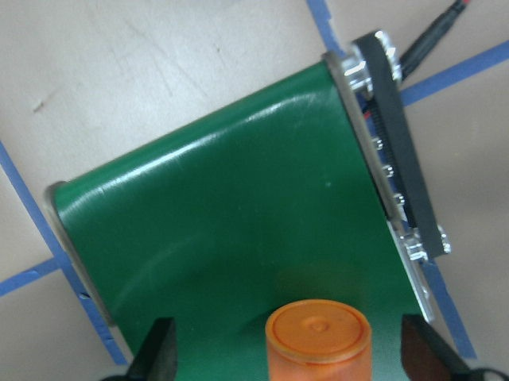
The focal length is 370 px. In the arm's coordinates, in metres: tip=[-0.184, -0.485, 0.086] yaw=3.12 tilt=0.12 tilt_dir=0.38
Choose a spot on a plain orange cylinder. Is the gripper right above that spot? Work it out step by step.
Plain orange cylinder: at (319, 337)
Spot straight below the gripper: (286, 314)
Offset right in the picture ~ 0.014 m
Offset up in the picture ~ -0.005 m
Picture right, in the arm's axes = (cos(yaw), sin(yaw)) = (cos(3.12), sin(3.12)) = (-1.000, 0.022)
Picture up, in the arm's axes = (-sin(yaw), cos(yaw)) = (-0.022, -1.000)
Move = offset right * picture right + offset up * picture up = 0.014 * (-1.000, 0.022) + (-0.005) * (-0.022, -1.000) = (-0.014, 0.005) m
New position = tip + move = (-0.184, -0.485) + (-0.014, 0.005) = (-0.198, -0.480) m
Distance to move = sqrt((-0.014)**2 + 0.005**2) = 0.015 m
Lined up (within 0.02 m)? 0.015 < 0.02, so yes
